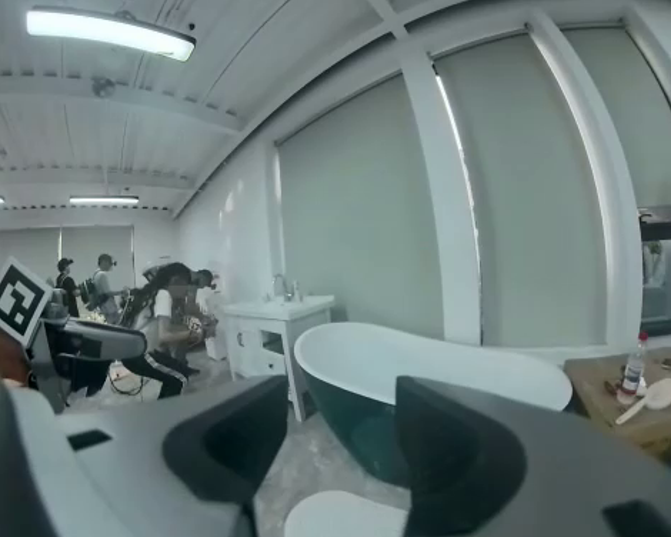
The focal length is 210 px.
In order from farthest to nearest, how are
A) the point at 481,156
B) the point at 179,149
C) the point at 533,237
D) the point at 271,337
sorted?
the point at 179,149 → the point at 271,337 → the point at 481,156 → the point at 533,237

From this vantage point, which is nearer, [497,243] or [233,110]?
[497,243]

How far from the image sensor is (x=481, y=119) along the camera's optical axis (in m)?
1.069

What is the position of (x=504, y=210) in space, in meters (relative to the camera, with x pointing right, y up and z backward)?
(1.003, 0.346, -1.066)

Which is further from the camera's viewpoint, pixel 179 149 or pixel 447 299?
pixel 179 149

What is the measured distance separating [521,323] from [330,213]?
162.8 centimetres

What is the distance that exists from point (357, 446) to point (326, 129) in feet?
7.661

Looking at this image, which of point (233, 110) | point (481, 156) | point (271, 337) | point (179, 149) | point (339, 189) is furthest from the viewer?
point (179, 149)

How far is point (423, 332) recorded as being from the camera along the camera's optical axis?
140.2cm

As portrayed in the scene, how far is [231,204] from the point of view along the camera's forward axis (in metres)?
2.644

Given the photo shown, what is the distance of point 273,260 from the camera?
2.181 metres

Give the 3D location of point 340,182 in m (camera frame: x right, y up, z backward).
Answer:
(0.043, 0.735, -1.759)

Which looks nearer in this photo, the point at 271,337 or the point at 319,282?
the point at 271,337

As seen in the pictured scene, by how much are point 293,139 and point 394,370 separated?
2350 millimetres

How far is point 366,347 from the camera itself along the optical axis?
4.383 ft

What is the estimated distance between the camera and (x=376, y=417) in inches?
27.30

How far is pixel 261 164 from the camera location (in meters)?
2.192

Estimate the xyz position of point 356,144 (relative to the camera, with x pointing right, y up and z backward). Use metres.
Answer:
(0.171, 1.022, -1.638)

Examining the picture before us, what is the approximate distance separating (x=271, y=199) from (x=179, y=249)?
3493 mm

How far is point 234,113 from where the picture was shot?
6.644ft

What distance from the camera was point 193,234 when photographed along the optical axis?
3662mm

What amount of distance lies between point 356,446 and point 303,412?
686 mm

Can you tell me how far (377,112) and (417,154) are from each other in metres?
0.540
